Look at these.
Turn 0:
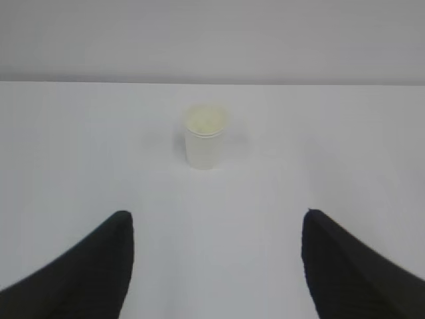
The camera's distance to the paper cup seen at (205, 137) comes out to 45cm.
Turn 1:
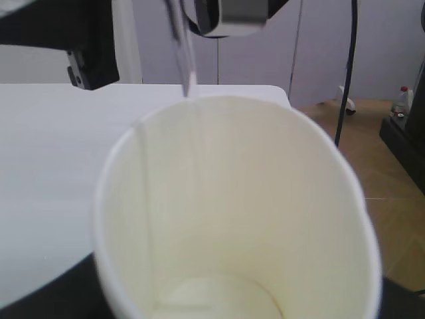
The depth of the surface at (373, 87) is 234cm.
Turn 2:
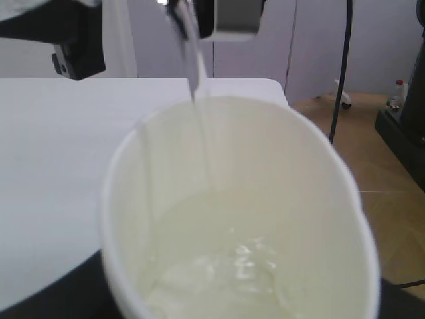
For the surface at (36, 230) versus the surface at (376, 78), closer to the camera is the surface at (36, 230).
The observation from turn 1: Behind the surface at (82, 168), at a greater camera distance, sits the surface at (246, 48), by 152cm.
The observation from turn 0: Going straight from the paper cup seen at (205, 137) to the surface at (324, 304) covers 36cm.
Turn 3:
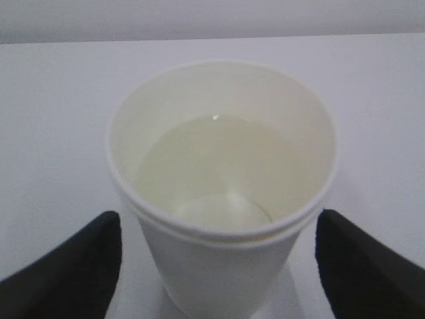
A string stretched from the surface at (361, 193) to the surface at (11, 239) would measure 18cm.
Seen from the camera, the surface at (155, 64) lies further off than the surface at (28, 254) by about 14cm.
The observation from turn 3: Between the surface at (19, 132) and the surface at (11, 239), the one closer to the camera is the surface at (11, 239).
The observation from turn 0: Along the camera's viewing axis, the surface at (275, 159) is 53cm out.
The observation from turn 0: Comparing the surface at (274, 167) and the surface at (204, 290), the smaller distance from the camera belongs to the surface at (204, 290).
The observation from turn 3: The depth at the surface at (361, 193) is 18cm.
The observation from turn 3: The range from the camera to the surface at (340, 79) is 28cm.
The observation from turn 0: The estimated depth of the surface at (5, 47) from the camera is 62cm.
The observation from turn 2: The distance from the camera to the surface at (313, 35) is 213cm.
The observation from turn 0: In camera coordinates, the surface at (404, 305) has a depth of 7cm.
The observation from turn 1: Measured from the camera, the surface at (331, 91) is 218cm away.
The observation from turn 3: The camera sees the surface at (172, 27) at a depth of 35cm.
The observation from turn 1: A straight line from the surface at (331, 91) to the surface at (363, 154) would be 50cm long.
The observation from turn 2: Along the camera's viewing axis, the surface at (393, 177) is 184cm out.
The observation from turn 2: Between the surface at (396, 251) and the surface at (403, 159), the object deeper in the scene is the surface at (396, 251).
